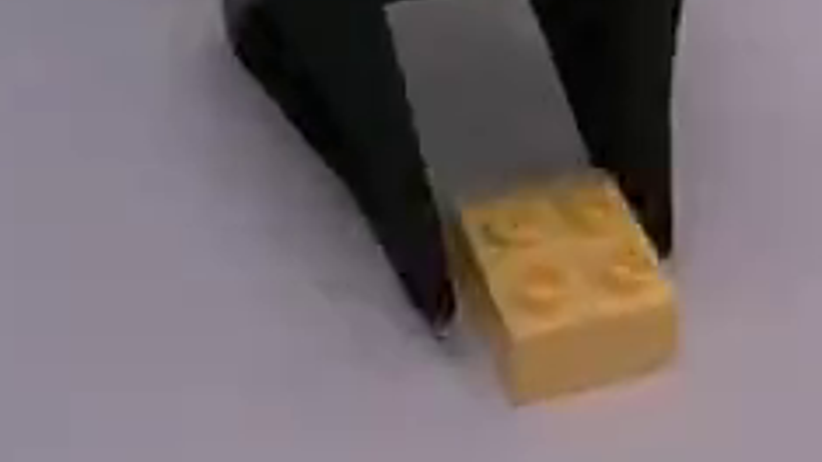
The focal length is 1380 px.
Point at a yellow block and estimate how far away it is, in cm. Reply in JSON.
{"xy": [568, 292], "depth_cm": 24.7}
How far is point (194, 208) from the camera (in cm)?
28.0
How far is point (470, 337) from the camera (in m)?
0.261
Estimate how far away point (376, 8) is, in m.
0.232
